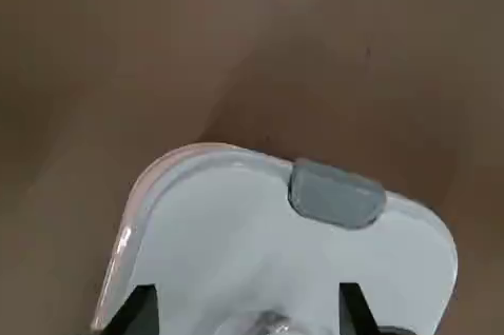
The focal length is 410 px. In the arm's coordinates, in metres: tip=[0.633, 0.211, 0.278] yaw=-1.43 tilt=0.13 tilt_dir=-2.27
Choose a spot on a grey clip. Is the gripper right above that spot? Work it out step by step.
Grey clip: pixel (329, 195)
Where the gripper would land: (246, 199)
Gap right in the picture ~ 0.054 m
Gap up in the picture ~ 0.001 m
Picture right, in the arm's axes = (cos(yaw), sin(yaw)) = (cos(-1.43), sin(-1.43)) = (0.140, -0.990)
Picture up, in the arm's axes = (-sin(yaw), cos(yaw)) = (0.990, 0.140)
Move = gap right * picture right + gap up * picture up = 0.054 * (0.140, -0.990) + 0.001 * (0.990, 0.140) = (0.009, -0.053) m
Goal = tip + move = (0.633, 0.211) + (0.009, -0.053) = (0.642, 0.158) m
Distance to move = sqrt(0.009**2 + (-0.053)**2) = 0.054 m
Lined up (within 0.02 m)? 0.054 >= 0.02, so no
